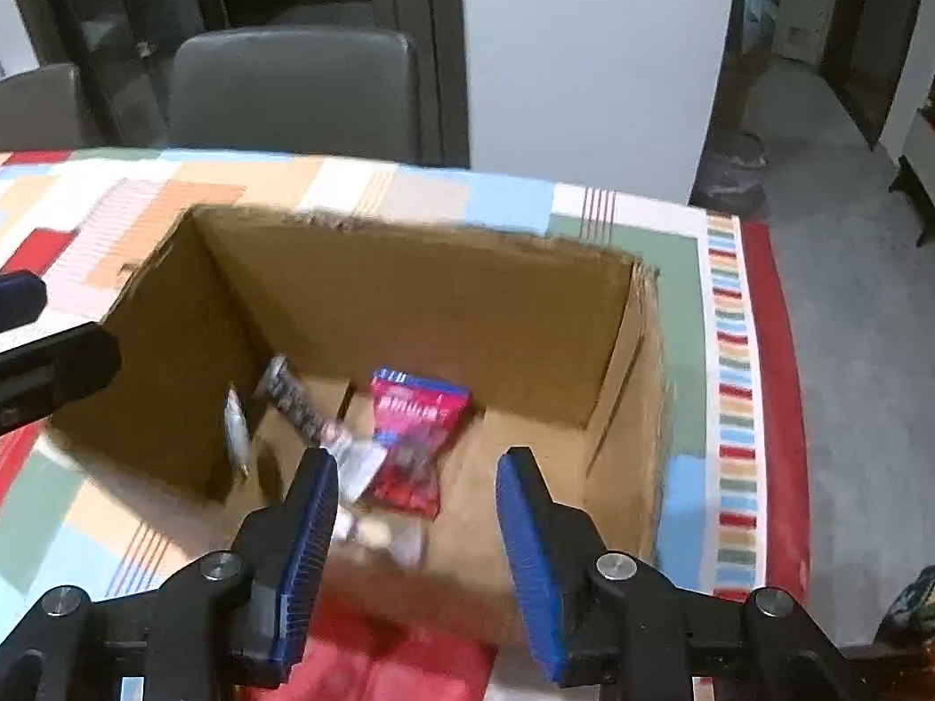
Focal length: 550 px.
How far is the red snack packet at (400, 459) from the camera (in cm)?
32.7
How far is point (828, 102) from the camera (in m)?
2.126
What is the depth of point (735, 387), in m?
0.344
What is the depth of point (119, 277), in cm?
48.0
